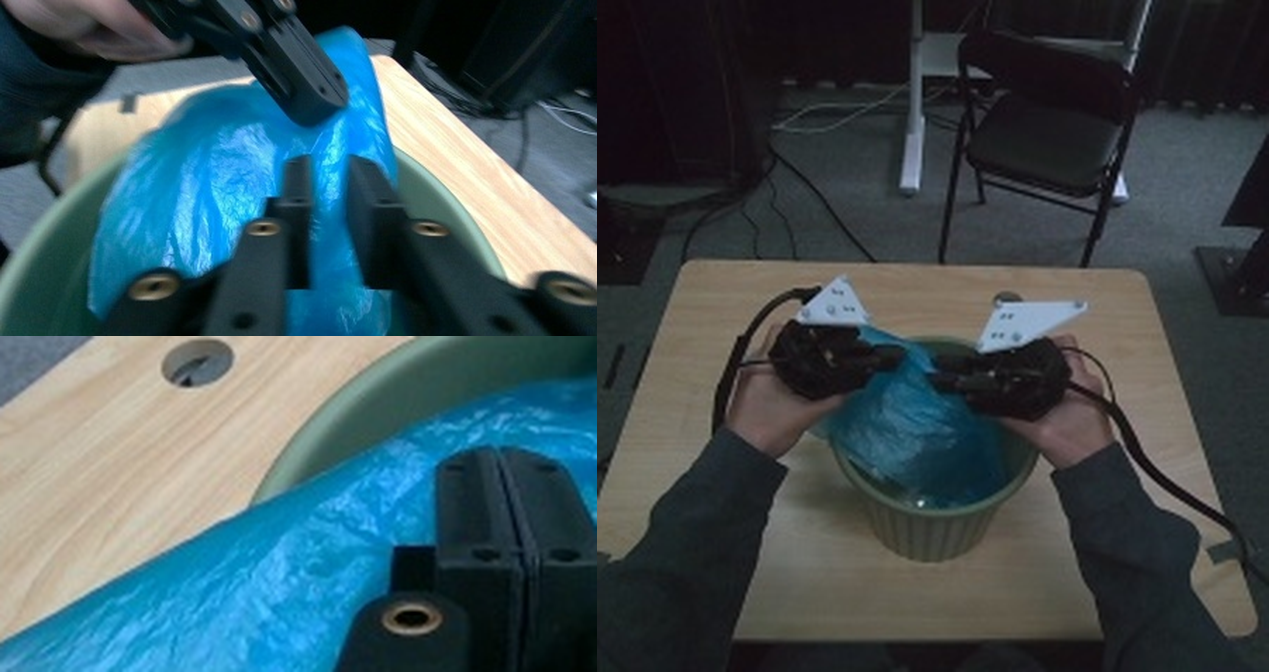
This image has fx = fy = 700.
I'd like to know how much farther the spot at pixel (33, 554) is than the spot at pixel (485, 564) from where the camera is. 35.2 cm.
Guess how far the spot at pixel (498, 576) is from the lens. 7.6 cm.
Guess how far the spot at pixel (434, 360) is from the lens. 19.7 cm.
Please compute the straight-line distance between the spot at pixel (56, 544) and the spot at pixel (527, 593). 38.9 cm.
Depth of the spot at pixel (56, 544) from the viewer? 43.1 cm.
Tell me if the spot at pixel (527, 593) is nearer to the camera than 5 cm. Nope.
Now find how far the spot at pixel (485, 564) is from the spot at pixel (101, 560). 36.6 cm.
